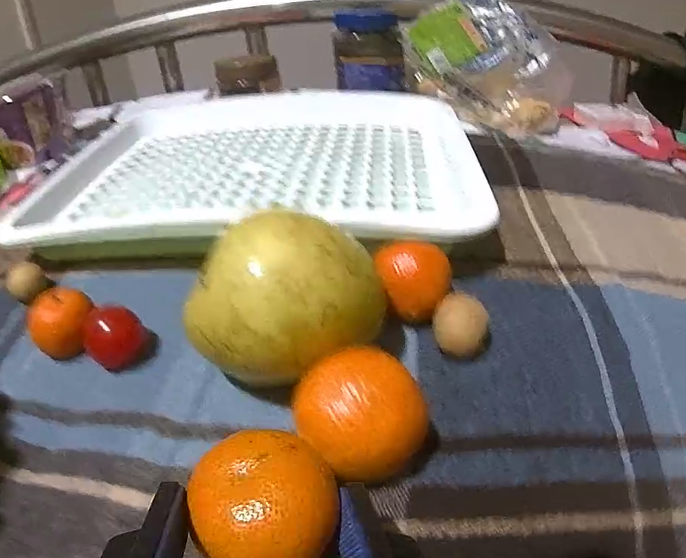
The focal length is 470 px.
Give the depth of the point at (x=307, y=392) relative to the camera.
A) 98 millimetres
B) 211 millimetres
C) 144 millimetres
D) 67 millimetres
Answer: C) 144 millimetres
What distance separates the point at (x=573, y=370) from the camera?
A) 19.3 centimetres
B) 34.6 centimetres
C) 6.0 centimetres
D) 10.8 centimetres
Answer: A) 19.3 centimetres
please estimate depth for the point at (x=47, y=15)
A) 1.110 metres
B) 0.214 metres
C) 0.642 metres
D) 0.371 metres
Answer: A) 1.110 metres
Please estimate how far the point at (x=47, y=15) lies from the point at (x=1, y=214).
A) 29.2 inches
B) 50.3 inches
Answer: B) 50.3 inches
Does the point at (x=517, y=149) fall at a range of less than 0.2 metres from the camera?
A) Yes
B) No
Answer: B) No
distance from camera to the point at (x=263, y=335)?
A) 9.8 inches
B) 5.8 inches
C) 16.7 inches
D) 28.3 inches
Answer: B) 5.8 inches
